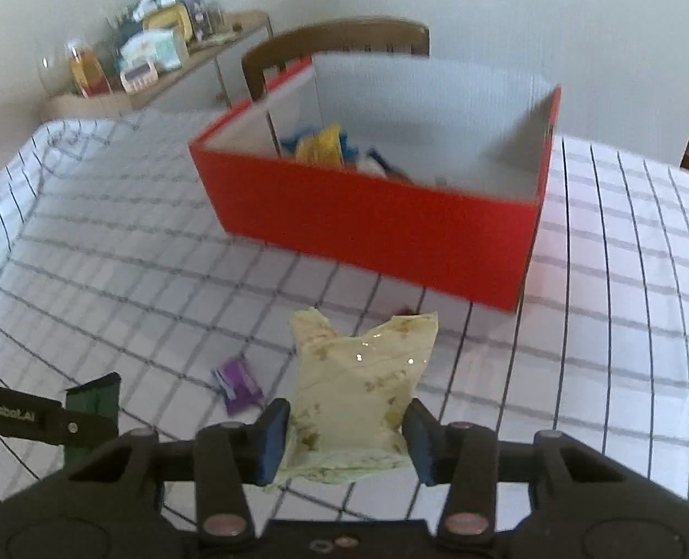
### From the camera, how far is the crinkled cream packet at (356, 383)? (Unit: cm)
Seen from the camera, the crinkled cream packet at (356, 383) lies at a depth of 13.3 cm.

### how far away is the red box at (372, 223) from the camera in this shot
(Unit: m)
In this image, the depth of the red box at (372, 223) is roughly 0.282 m.

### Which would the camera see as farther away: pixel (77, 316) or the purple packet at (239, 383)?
Of pixel (77, 316) and the purple packet at (239, 383), the more distant from the viewpoint is pixel (77, 316).

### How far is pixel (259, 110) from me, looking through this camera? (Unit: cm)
The distance from the camera to pixel (259, 110) is 37.6 cm.

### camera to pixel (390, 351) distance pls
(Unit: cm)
Pixel (390, 351) lies at roughly 14.1 cm from the camera.

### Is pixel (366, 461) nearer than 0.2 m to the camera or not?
yes

